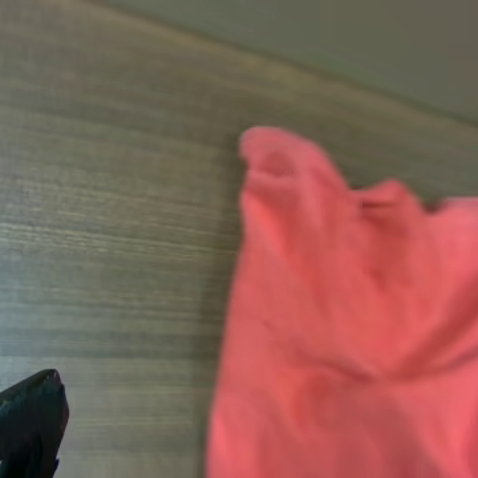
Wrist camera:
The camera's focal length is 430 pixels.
Prompt: I want to know the distance between the gripper fingertips and the red cloth near (x=397, y=298).
Response: 0.209 m

